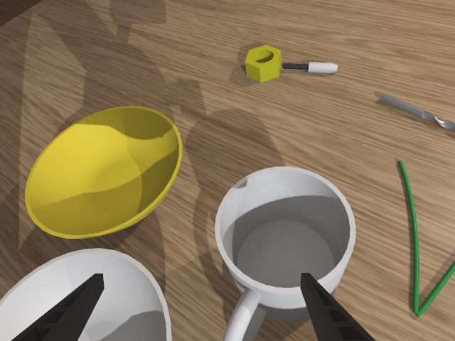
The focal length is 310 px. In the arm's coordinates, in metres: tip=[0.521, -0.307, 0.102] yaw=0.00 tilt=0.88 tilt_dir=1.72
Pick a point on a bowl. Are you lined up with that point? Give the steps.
Bowl: at (104, 172)
Where the gripper would land if it went straight down: (242, 331)
Offset right in the picture ≈ -0.136 m
Offset up in the picture ≈ 0.150 m
Picture right, in the arm's axes = (cos(yaw), sin(yaw)) = (cos(0.00), sin(0.00)) = (1.000, 0.000)
Picture up, in the arm's axes = (-sin(yaw), cos(yaw)) = (0.000, 1.000)
Move = offset right × picture right + offset up × picture up = -0.136 × (1.000, 0.000) + 0.150 × (0.000, 1.000) = (-0.136, 0.150) m
Goal = tip + move = (0.521, -0.307) + (-0.136, 0.150) = (0.385, -0.157) m
Length of the move = √((-0.136)² + 0.150²) = 0.202 m
Lined up (within 0.02 m)? 0.202 ≥ 0.02, so no
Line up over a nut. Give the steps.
Nut: at (263, 69)
Where the gripper would land if it went straight down: (242, 331)
Offset right in the picture ≈ 0.037 m
Offset up in the picture ≈ 0.262 m
Picture right, in the arm's axes = (cos(yaw), sin(yaw)) = (cos(0.00), sin(0.00)) = (1.000, 0.000)
Picture up, in the arm's axes = (-sin(yaw), cos(yaw)) = (0.000, 1.000)
Move = offset right × picture right + offset up × picture up = 0.037 × (1.000, 0.000) + 0.262 × (0.000, 1.000) = (0.037, 0.262) m
Goal = tip + move = (0.521, -0.307) + (0.037, 0.262) = (0.558, -0.045) m
Length of the move = √(0.037² + 0.262²) = 0.265 m
Lined up already (within 0.02 m)? 0.265 ≥ 0.02, so no
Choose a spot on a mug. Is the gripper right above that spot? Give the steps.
Mug: at (281, 244)
Where the gripper would land if it went straight down: (242, 331)
Offset right in the picture ≈ 0.035 m
Offset up in the picture ≈ 0.060 m
Picture right, in the arm's axes = (cos(yaw), sin(yaw)) = (cos(0.00), sin(0.00)) = (1.000, 0.000)
Picture up, in the arm's axes = (-sin(yaw), cos(yaw)) = (0.000, 1.000)
Move = offset right × picture right + offset up × picture up = 0.035 × (1.000, 0.000) + 0.060 × (0.000, 1.000) = (0.035, 0.060) m
Goal = tip + move = (0.521, -0.307) + (0.035, 0.060) = (0.556, -0.247) m
Length of the move = √(0.035² + 0.060²) = 0.069 m
Lined up (within 0.02 m)? 0.069 ≥ 0.02, so no
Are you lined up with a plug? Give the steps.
Plug: at (313, 67)
Where the gripper would land if it went straight down: (242, 331)
Offset right in the picture ≈ 0.093 m
Offset up in the picture ≈ 0.264 m
Picture right, in the arm's axes = (cos(yaw), sin(yaw)) = (cos(0.00), sin(0.00)) = (1.000, 0.000)
Picture up, in the arm's axes = (-sin(yaw), cos(yaw)) = (0.000, 1.000)
Move = offset right × picture right + offset up × picture up = 0.093 × (1.000, 0.000) + 0.264 × (0.000, 1.000) = (0.093, 0.264) m
Goal = tip + move = (0.521, -0.307) + (0.093, 0.264) = (0.614, -0.043) m
Length of the move = √(0.093² + 0.264²) = 0.280 m
Lined up (within 0.02 m)? 0.280 ≥ 0.02, so no
